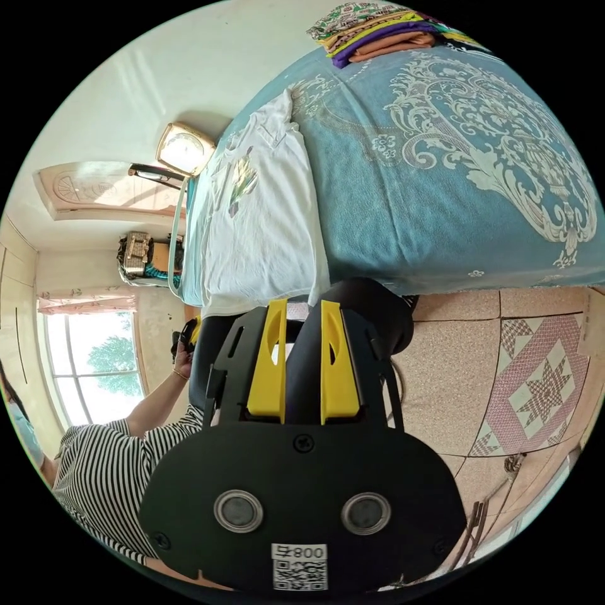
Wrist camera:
Of the surface at (x=161, y=370) and the surface at (x=409, y=386), the one in front from the camera's view is the surface at (x=409, y=386).
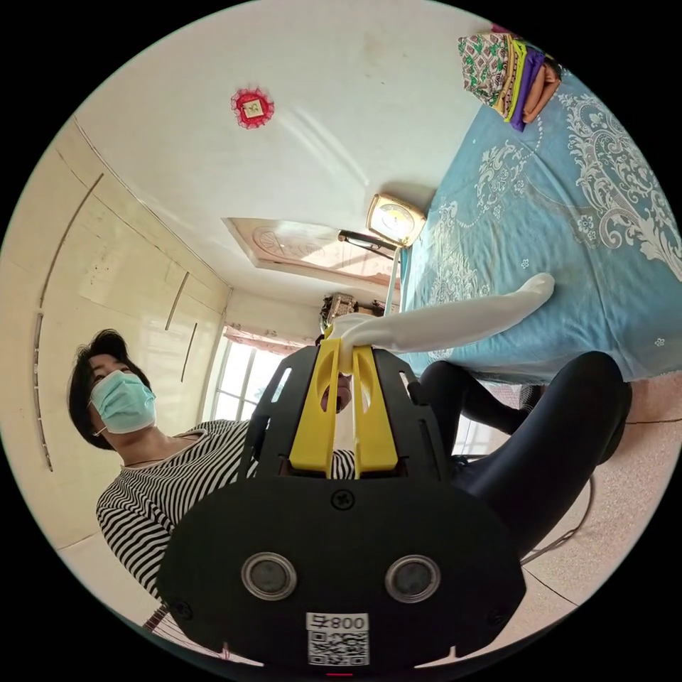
Of the surface at (x=194, y=274) and the surface at (x=202, y=398), the one in front from the camera's view is the surface at (x=194, y=274).
